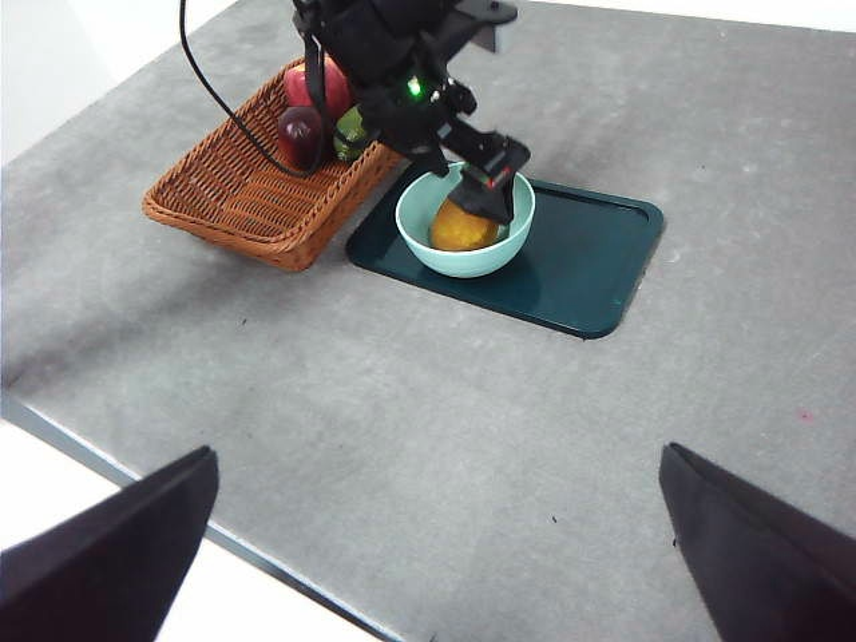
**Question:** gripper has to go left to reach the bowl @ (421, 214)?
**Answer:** yes

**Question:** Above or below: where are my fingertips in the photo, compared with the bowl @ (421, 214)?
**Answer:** below

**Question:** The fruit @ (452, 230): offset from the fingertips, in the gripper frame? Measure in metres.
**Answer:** right 0.012 metres, then down 0.044 metres, then forward 0.404 metres

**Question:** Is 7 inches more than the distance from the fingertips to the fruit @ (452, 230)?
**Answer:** no

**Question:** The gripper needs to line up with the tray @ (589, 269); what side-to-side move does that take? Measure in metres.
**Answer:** right 0.131 metres

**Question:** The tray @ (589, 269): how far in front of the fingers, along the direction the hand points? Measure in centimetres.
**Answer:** approximately 40.0 centimetres

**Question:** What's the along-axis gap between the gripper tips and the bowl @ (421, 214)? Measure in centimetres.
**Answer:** approximately 43.6 centimetres

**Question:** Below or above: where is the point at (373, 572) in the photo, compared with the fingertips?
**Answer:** below

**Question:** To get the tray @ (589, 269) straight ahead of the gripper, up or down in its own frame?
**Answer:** down

